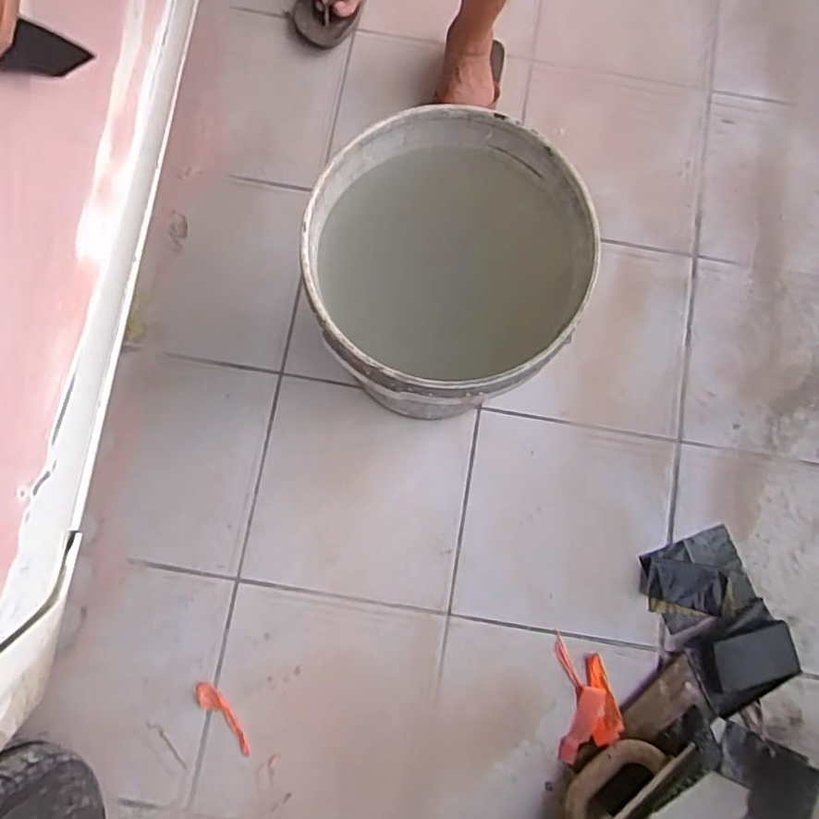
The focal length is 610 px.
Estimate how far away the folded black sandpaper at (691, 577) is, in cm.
87.9
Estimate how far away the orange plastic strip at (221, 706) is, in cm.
84.2
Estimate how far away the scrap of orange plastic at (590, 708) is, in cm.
84.4
